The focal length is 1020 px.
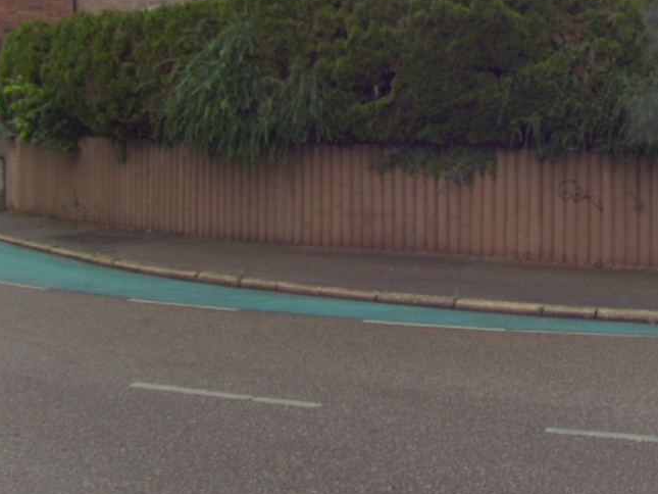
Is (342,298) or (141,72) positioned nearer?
(342,298)

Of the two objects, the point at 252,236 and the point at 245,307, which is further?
the point at 252,236

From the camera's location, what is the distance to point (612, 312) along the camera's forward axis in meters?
10.5

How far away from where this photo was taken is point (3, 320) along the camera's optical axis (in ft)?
35.1

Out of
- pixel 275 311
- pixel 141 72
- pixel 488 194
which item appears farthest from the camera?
pixel 141 72

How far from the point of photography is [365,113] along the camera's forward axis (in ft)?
49.4

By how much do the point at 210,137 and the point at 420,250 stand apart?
3.85m

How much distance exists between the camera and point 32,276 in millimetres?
14469

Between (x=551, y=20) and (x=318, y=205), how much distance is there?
183 inches

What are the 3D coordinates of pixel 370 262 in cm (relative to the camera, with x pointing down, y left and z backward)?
(22, -61, -1470)

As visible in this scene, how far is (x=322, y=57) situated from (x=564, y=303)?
5.86 meters

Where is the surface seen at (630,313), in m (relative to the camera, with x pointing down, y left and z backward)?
(0.69, -3.15, -10.44)

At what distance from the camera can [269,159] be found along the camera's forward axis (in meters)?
16.3

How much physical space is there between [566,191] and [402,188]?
2.50m

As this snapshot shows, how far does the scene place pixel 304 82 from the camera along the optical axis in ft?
50.0

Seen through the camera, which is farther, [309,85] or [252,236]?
[252,236]

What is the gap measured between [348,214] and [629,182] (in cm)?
432

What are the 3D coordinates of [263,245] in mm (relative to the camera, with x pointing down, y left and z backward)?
(-42, 1000, -16585)

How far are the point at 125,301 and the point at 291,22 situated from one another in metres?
5.29

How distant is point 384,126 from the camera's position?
1503cm

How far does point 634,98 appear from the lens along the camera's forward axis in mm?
13385

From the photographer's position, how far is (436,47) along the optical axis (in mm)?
14241

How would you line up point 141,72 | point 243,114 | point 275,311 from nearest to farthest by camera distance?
point 275,311
point 243,114
point 141,72
